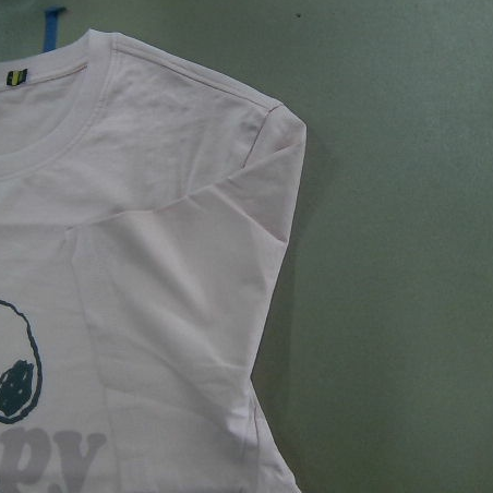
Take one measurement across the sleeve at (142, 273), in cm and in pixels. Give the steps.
True span ≈ 13.8 cm
Opposite edges: (71, 261), (271, 297)
Span in pixels = √((271 - 71)² + (297 - 261)²) = 203 px
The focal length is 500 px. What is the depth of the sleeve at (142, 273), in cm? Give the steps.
Depth = focal length × true span / span in pixels = 500 × 13.8 / 203 = 34.0 cm
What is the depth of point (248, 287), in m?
0.31
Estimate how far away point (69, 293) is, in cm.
33.5
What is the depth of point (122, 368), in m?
0.32
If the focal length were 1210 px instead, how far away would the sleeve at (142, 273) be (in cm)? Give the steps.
Depth = focal length × true span / span in pixels = 1210 × 13.8 / 203 = 82.3 cm
